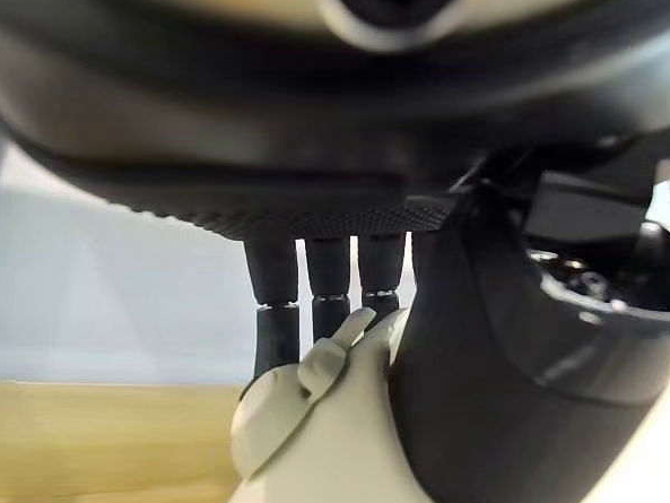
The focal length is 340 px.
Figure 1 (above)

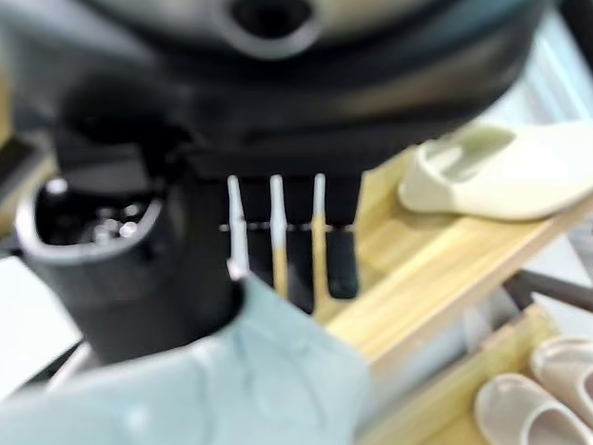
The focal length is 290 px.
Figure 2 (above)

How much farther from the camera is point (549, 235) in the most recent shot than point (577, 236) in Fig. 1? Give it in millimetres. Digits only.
147
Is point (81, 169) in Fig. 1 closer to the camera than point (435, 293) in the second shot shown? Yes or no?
yes
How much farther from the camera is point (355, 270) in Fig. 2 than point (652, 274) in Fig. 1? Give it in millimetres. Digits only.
72
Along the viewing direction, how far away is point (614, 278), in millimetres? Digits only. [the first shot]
61
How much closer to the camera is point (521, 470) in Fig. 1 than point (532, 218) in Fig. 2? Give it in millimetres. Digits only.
144
